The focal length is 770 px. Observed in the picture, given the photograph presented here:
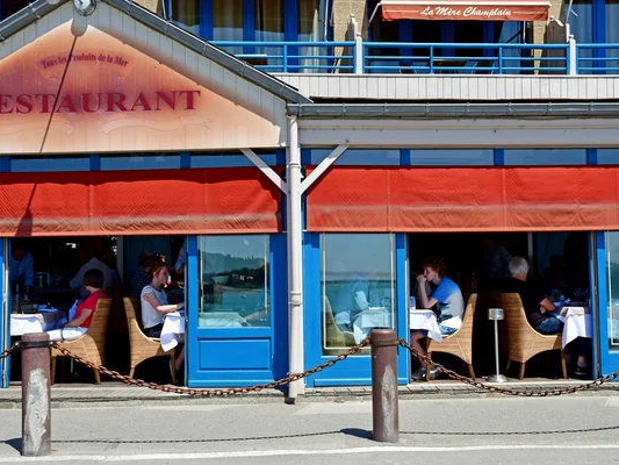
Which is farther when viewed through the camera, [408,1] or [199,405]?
[408,1]

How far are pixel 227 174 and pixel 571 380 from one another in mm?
5199

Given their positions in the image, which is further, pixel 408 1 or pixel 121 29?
pixel 408 1

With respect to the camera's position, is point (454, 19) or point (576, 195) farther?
point (454, 19)

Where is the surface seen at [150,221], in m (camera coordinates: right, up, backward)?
(-2.01, 0.14, -9.73)

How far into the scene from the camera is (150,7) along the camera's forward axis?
1327cm

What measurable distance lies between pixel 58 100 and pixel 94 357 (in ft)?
11.0

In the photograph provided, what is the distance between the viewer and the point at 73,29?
964 centimetres

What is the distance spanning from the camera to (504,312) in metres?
10.5

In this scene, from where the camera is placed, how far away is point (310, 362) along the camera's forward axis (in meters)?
9.64

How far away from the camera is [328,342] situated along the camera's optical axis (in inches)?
383

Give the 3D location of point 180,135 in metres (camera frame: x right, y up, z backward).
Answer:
(-1.61, 1.21, -9.62)

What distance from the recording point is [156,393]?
31.3ft

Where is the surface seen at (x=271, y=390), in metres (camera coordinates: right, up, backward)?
(-0.47, -1.95, -9.51)

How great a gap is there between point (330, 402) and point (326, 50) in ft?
21.1

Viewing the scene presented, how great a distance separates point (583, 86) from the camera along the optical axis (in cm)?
1106

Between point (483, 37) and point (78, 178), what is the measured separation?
25.5ft

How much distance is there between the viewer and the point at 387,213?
9705 mm

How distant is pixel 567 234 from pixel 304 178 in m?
4.87

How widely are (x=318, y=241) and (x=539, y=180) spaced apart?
2.92 meters

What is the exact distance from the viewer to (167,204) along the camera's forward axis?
383 inches
